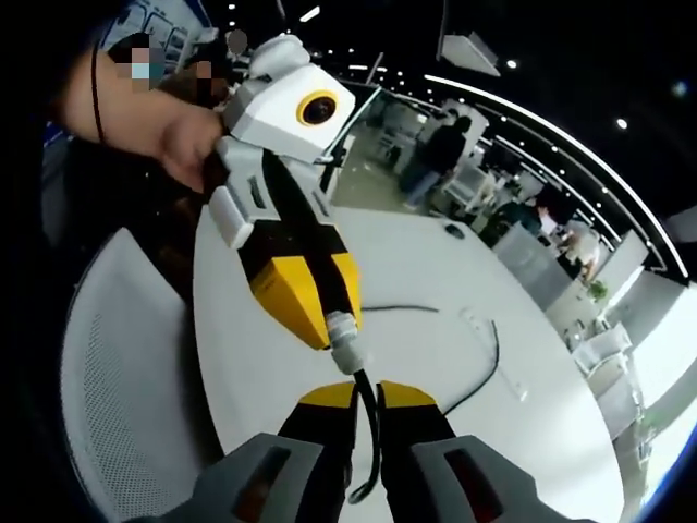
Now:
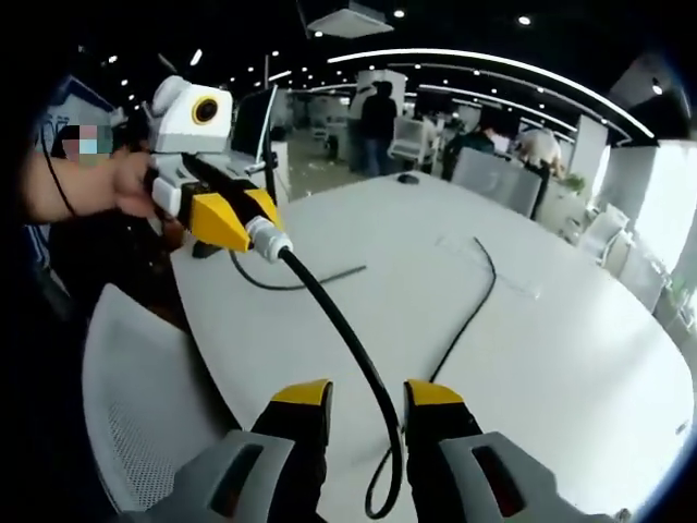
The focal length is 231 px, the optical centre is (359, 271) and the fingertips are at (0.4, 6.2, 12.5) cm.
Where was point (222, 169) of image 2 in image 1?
[309, 198]
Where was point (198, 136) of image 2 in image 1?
[294, 137]
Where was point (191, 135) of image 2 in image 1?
[285, 132]
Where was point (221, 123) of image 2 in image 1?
[328, 131]
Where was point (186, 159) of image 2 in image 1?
[267, 162]
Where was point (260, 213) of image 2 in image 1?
[347, 303]
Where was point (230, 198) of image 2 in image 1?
[314, 267]
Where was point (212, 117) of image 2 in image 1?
[322, 121]
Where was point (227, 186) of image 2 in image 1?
[311, 238]
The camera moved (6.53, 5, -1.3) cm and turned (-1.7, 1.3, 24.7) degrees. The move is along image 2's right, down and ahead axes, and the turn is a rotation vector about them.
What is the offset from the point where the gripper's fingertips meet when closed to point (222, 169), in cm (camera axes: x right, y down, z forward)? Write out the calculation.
Same point in image 1: (309, 198)
Lens distortion: too large to triangulate
Depth by eye: about 15.9 cm
Right of the camera: about -11.7 cm
Down from the camera: about -8.7 cm
From the fingertips = (right, down, depth) - fingertips = (-11.7, -8.7, 15.9) - (0.4, 6.2, 12.5) = (-12.1, -14.9, 3.4) cm
Between the fingers? no
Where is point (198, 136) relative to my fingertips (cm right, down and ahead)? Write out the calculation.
Same point in image 1: (294, 137)
Lens distortion: too large to triangulate
Depth by eye: about 14.1 cm
Right of the camera: about -14.2 cm
Down from the camera: about -11.9 cm
From the fingertips = (right, down, depth) - fingertips = (-14.2, -11.9, 14.1) - (0.4, 6.2, 12.5) = (-14.6, -18.1, 1.6) cm
Between the fingers? no
